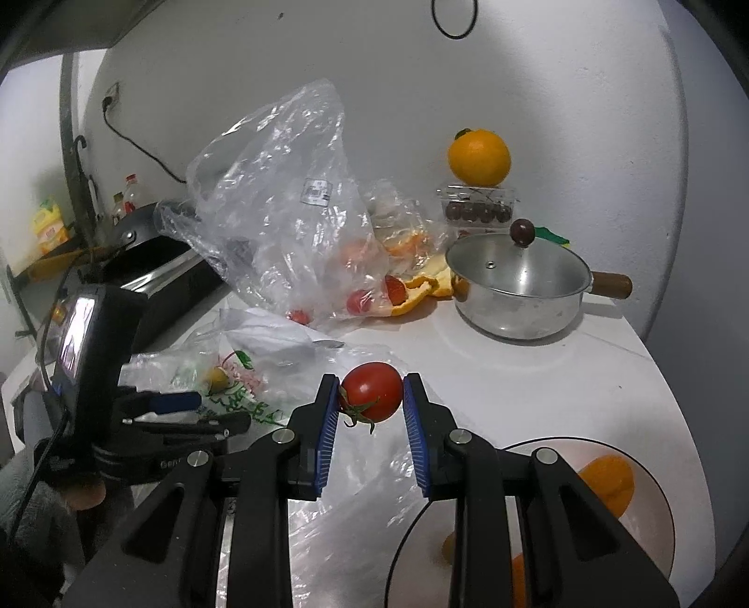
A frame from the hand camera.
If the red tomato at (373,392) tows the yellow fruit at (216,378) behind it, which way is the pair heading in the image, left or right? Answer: right
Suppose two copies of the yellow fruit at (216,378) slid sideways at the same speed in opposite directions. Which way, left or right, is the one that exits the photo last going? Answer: right
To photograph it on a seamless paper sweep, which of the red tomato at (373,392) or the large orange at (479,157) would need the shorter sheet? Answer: the red tomato
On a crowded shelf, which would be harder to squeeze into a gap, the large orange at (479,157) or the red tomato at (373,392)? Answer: the large orange
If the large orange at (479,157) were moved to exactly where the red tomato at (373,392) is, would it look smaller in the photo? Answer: no
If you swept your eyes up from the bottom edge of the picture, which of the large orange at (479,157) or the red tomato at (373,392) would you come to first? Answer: the red tomato
